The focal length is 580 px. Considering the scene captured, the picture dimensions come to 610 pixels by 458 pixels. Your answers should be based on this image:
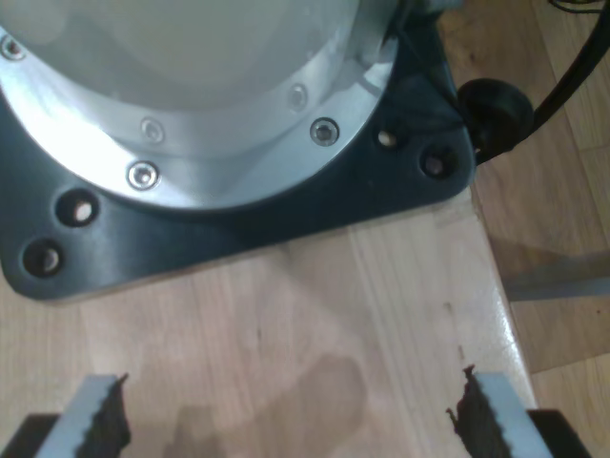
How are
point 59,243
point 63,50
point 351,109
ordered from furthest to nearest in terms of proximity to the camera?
point 59,243 → point 351,109 → point 63,50

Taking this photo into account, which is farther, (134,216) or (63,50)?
(134,216)

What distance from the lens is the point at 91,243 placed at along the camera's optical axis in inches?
6.88

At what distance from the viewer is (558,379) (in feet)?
3.104

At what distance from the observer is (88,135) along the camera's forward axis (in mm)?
143

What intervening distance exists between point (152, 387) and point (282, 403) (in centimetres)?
3.9

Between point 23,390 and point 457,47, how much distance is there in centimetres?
98.2

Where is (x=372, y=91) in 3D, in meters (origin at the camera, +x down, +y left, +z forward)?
(-0.041, -0.019, 0.166)

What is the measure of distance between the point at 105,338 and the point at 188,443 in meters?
0.040

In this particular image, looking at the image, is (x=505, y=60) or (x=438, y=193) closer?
(x=438, y=193)

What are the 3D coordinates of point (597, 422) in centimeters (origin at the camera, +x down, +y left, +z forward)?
(30.2, -46.7, 94.1)

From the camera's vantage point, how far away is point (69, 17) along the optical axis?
0.245 feet

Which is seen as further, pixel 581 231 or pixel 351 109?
pixel 581 231

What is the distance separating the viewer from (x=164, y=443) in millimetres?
173

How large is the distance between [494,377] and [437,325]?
2.40 inches

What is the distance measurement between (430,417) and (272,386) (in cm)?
4.9

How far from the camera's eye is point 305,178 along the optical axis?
0.539ft

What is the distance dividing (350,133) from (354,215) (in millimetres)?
27

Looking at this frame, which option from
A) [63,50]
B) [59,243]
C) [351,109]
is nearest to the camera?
[63,50]

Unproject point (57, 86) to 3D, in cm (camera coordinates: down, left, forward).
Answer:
(-2.7, 4.5, 10.6)

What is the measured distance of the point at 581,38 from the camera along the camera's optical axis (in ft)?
3.393

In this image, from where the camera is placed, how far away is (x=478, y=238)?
18.7 cm

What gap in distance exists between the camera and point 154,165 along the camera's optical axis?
143 mm
